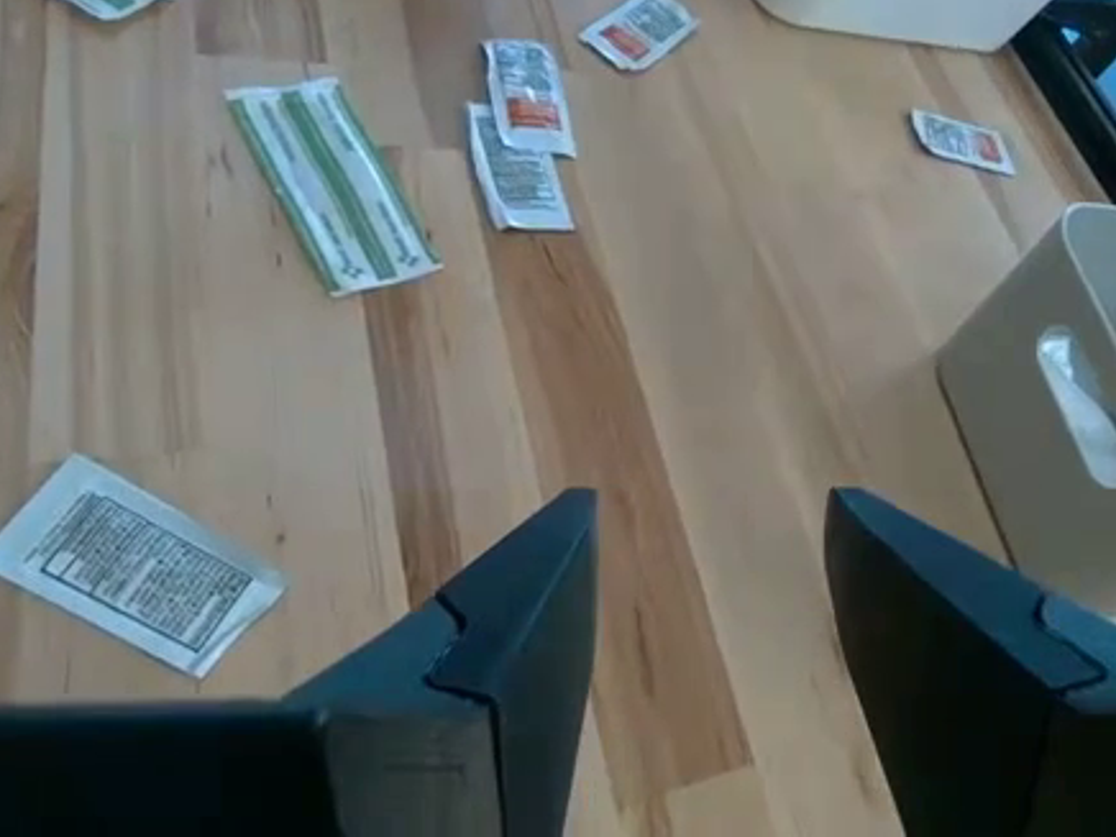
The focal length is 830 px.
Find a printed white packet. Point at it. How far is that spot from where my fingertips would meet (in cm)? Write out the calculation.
Where the fingertips would meet: at (728, 516), depth ~ 10.9 cm
Printed white packet: at (131, 564), depth ~ 20.5 cm
Ahead = object depth - fingertip depth = 20.5 - 10.9 = 9.6 cm
Right of the fingertips ~ -14.0 cm
Down from the fingertips ~ 2.9 cm
Total distance = sqrt(ahead**2 + right**2 + down**2) = sqrt(9.6**2 + (-14.0)**2 + 2.9**2) = 17.2 cm
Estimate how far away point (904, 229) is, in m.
0.385
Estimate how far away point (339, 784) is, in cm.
3.6
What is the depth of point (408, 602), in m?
0.225
